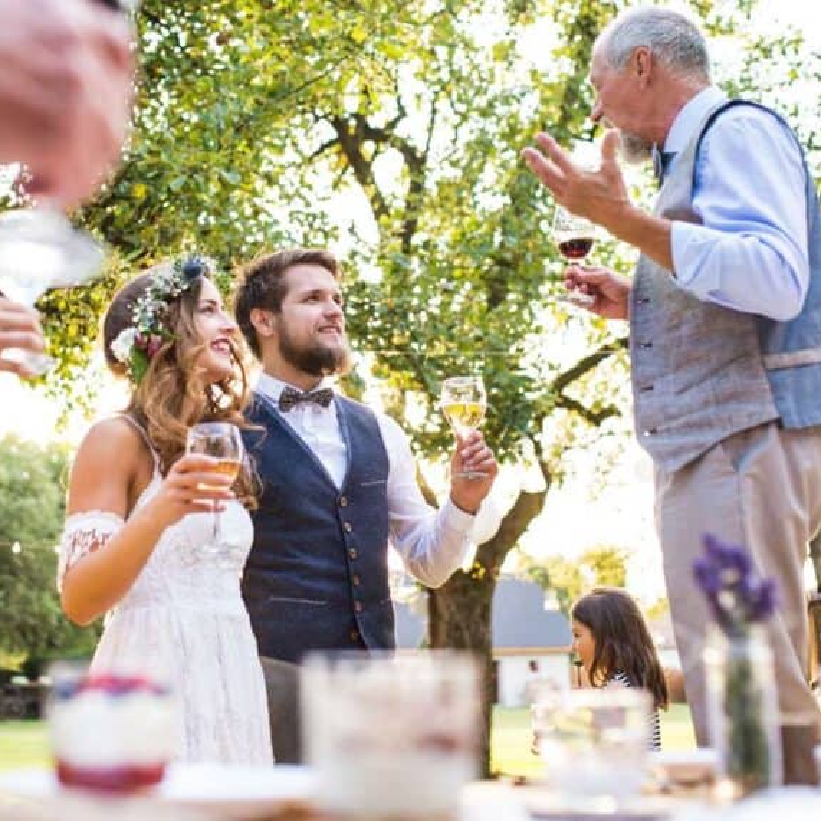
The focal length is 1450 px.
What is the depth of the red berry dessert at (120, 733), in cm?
149.0
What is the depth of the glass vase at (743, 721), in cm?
149.7
